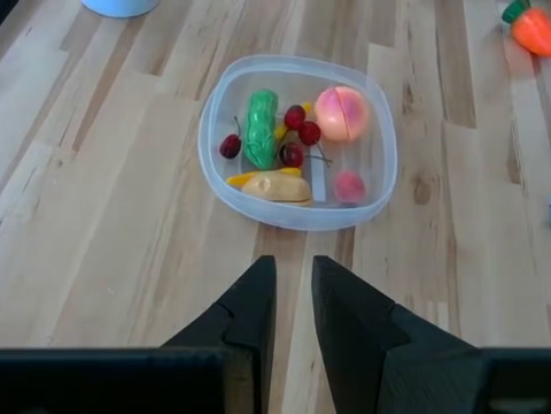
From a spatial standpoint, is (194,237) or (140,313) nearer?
(140,313)

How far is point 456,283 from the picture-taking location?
332mm

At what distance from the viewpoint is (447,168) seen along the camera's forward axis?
39.1 centimetres

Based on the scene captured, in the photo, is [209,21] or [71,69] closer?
[71,69]

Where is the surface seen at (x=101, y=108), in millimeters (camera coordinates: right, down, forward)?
(-171, -96, 360)

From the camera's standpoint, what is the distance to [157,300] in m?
0.288

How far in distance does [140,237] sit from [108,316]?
6.7 centimetres

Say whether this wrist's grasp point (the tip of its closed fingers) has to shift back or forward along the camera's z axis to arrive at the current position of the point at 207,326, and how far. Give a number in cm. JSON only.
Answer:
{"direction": "back", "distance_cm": 4.5}

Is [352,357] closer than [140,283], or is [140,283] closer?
[352,357]

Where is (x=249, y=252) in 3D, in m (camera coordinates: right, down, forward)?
(-0.022, 0.039, 0.317)

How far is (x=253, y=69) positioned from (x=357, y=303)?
0.311m

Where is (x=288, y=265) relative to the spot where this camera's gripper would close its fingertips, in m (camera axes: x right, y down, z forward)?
(0.003, 0.029, 0.207)

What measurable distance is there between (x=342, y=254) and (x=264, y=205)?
0.289ft

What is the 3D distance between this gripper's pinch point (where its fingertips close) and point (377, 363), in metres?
0.048

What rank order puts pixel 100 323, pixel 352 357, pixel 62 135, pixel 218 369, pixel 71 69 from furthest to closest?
pixel 71 69, pixel 62 135, pixel 100 323, pixel 352 357, pixel 218 369

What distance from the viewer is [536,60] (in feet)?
1.642

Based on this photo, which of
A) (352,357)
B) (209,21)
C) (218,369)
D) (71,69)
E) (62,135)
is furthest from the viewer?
(209,21)

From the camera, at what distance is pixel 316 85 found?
363 millimetres

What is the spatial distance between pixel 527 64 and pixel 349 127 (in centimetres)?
32.5

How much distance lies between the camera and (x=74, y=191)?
0.317 m

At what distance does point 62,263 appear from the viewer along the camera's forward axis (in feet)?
0.948

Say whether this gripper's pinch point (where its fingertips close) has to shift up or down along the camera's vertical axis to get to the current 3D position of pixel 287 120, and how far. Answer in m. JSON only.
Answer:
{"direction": "up", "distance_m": 0.101}

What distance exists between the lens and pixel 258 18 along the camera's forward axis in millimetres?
453

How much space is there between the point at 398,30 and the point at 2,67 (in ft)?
1.502

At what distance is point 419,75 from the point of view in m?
0.450

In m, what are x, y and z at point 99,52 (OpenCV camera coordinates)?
(-0.188, -0.165, 0.392)

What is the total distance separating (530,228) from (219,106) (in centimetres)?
32.6
